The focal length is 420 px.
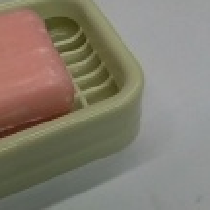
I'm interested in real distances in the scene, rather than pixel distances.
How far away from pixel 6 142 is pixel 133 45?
0.107 meters

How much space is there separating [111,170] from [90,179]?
0.036ft

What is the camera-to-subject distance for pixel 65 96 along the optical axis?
0.560 ft

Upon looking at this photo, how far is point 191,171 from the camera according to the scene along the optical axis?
0.196 m

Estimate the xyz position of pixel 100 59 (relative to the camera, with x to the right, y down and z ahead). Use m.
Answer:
(-0.002, -0.022, 0.205)

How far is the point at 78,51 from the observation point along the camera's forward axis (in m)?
0.212

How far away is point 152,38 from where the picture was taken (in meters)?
0.246

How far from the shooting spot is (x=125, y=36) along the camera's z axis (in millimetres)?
245

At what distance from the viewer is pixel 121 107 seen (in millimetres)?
177

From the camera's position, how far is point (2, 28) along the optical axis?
17.9 cm

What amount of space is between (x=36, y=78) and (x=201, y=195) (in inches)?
3.51

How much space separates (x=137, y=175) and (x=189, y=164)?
0.026m

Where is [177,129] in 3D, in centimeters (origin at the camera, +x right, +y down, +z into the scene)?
(3.6, 1.2, 20.9)

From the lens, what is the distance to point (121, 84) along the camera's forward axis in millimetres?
190

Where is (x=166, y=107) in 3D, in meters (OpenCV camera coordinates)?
(0.031, 0.001, 0.217)

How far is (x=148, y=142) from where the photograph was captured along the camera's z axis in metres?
0.204

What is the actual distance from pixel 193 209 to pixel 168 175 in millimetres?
18
